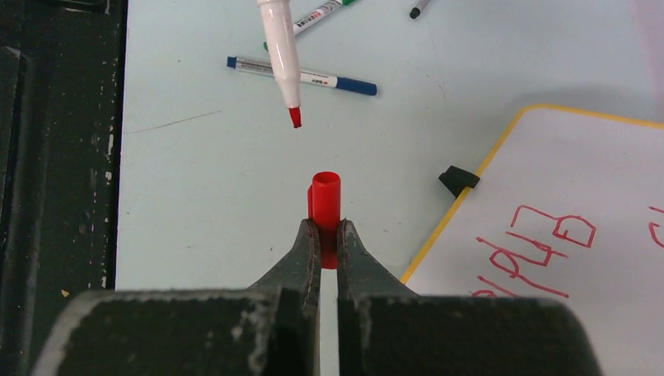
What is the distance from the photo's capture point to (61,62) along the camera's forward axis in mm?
262

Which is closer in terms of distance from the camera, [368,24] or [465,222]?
[465,222]

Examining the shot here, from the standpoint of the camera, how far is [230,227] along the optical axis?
28.3 cm

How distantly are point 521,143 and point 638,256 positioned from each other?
14.3 centimetres

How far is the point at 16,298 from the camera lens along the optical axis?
0.740 ft

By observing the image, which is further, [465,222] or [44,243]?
[465,222]

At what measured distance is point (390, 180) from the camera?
13.49 inches

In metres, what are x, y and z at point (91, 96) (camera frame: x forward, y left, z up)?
(0.265, 0.182, 0.069)

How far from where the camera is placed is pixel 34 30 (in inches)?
10.19

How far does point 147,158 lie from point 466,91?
1.095ft

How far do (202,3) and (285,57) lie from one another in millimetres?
267

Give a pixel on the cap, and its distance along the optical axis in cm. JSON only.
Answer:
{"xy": [326, 193], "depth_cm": 13.1}

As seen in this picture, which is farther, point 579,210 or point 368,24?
point 368,24

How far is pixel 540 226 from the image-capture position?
0.298 m

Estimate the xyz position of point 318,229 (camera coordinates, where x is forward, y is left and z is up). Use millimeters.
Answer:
(129, 5, -15)

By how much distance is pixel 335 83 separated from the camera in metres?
0.334

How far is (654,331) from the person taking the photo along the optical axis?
0.228 meters

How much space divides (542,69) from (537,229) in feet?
0.870
